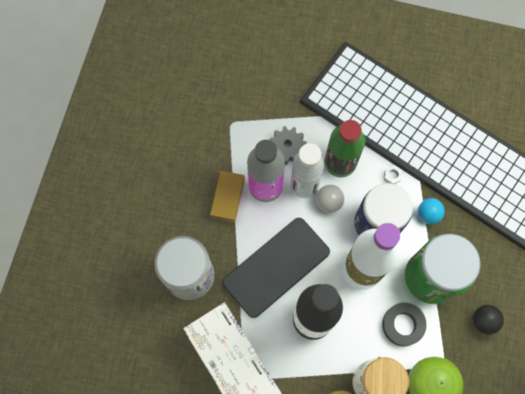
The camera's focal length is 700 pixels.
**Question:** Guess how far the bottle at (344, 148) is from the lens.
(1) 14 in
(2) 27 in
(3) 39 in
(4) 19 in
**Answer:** 3

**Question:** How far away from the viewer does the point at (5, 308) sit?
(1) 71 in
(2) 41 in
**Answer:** 2

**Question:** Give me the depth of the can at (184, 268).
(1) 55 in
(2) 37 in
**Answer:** 2

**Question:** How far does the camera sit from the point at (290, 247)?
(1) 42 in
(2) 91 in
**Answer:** 1

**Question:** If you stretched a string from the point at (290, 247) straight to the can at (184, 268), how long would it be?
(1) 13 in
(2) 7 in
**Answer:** 2

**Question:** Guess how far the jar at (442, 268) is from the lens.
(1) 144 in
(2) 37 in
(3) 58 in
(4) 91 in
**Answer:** 2

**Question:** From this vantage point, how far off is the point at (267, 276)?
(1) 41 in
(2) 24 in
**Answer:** 1

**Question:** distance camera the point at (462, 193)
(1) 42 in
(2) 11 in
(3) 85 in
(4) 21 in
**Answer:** 1

